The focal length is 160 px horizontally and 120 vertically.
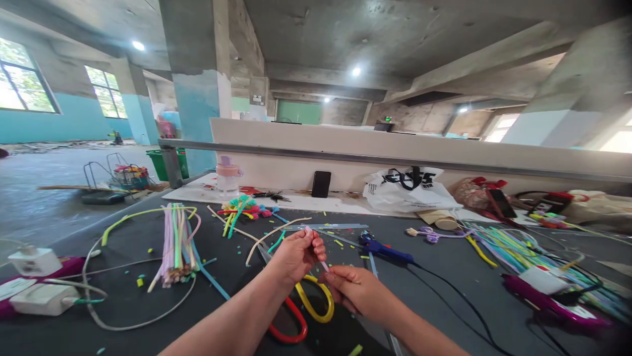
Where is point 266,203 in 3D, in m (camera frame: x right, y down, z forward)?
(-0.204, 0.139, 0.624)

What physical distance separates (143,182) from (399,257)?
3164mm

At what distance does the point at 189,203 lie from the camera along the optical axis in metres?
0.557

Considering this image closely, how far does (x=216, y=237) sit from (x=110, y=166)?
3.080 m

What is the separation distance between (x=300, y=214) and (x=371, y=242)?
0.841ft

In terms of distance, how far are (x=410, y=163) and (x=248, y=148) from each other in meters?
0.741

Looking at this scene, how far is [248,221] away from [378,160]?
671mm

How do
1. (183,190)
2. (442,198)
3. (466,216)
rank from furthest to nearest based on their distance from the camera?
(466,216), (442,198), (183,190)

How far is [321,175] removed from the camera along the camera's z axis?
0.749 m

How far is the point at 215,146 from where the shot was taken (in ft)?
1.961

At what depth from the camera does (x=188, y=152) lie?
85.32 inches

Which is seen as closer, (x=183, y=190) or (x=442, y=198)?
(x=183, y=190)

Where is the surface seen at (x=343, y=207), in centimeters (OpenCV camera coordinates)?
(11.4, 17.0, 70.1)

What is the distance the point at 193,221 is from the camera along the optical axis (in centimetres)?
40.1

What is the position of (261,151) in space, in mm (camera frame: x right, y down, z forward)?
(-236, -149, 654)

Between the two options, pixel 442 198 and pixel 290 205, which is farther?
pixel 442 198

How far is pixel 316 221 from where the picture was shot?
560 mm

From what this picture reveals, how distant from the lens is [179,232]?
0.333 m

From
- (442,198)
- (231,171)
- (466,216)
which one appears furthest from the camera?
(466,216)

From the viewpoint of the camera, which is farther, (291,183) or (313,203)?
(291,183)

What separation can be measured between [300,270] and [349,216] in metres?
0.403

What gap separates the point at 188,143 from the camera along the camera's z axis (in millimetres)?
567

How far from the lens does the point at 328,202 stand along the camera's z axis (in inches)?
28.65
